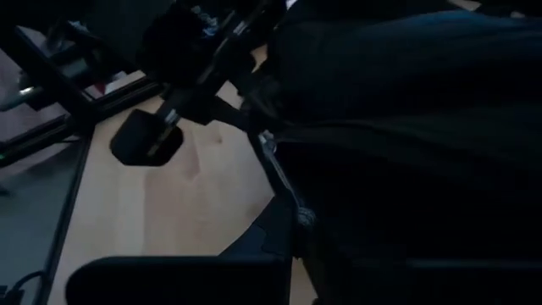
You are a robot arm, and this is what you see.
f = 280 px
Taking depth into account, the point at (41, 129) and the point at (194, 185) are 18.4 inches apart.
In this image, the depth of the point at (41, 129) is roughly 23.2 inches.
The nearer to the camera, of the point at (227, 130) and the point at (342, 245), is the point at (342, 245).
Looking through the camera, the point at (63, 119) is about 23.1 inches away.
Between the point at (73, 251) and the point at (65, 196), the one closer to the camera is the point at (73, 251).
The point at (194, 185) lies at roughly 14.4 inches from the camera.
